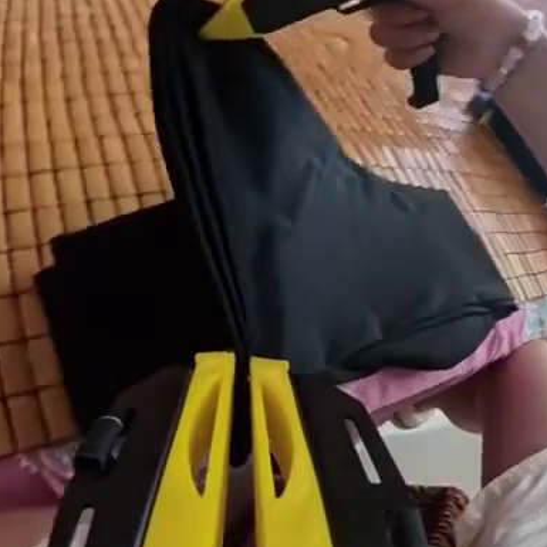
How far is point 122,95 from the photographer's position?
1.697 feet

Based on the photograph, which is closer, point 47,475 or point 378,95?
point 47,475

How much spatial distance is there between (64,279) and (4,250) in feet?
0.25

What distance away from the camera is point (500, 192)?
33.51 inches

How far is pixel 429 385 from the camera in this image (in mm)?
526

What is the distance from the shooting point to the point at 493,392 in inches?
25.50

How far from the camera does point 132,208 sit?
431 mm

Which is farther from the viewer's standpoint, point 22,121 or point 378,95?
point 378,95

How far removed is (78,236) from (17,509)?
0.26m

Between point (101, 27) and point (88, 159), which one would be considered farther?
point (101, 27)

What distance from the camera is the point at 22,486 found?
0.867 feet

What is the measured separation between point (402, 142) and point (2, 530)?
84.3cm

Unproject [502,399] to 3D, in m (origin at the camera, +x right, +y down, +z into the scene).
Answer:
(0.402, 0.203, 0.610)

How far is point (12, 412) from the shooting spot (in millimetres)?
277

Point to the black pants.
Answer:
(303, 226)

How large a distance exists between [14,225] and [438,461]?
4.614 feet

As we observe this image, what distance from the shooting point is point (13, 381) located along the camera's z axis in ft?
0.95

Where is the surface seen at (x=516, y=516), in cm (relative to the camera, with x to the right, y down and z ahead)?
(29.0, 26.6, 35.9)
